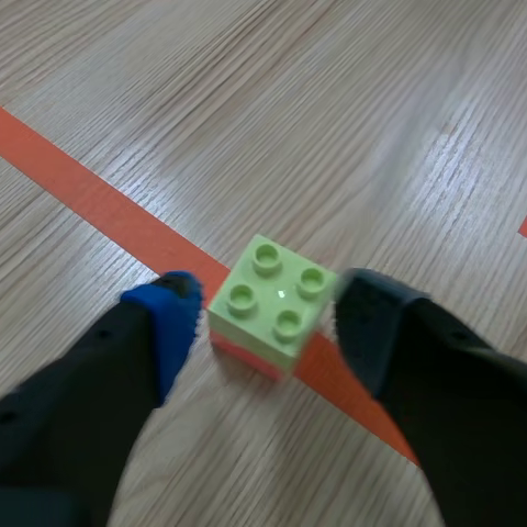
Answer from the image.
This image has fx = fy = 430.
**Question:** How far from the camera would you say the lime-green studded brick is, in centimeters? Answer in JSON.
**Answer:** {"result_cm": 13.7}

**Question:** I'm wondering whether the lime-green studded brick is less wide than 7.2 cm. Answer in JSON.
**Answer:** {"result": true}

